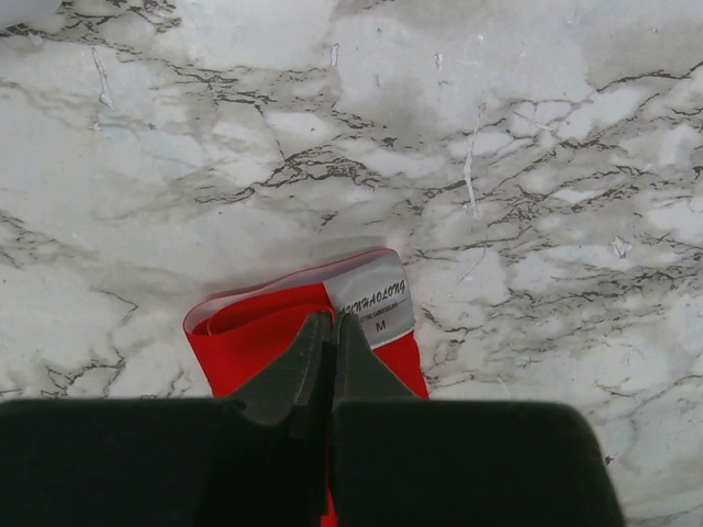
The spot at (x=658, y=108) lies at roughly 16.6 cm from the camera.
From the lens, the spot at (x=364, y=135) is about 15.4 cm away.
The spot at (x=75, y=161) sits 14.4 cm from the camera.
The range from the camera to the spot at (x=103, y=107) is 13.8 cm.
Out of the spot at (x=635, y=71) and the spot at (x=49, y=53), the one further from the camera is the spot at (x=635, y=71).
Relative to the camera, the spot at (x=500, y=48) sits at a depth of 14.8 cm.
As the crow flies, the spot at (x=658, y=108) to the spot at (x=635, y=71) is 1.9 cm.
